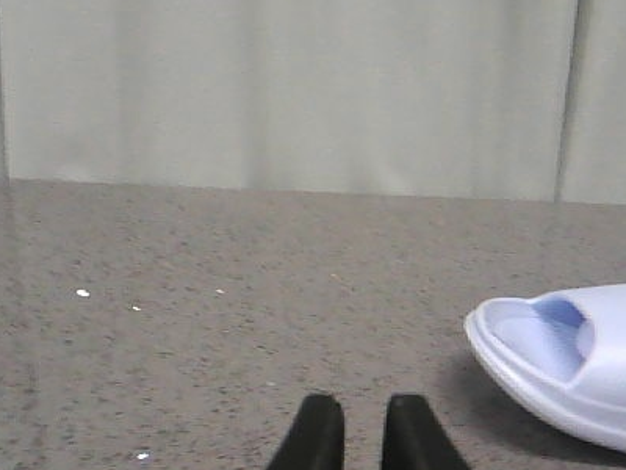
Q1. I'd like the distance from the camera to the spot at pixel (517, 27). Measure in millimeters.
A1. 597 mm

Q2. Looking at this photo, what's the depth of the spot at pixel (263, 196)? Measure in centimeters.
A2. 61.0 cm

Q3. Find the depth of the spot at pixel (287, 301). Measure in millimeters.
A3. 436 mm

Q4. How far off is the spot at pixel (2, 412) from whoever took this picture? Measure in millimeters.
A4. 328 mm

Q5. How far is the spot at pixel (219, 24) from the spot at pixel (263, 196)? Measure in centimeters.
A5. 13.3 cm

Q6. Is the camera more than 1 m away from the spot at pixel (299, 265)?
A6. Nope

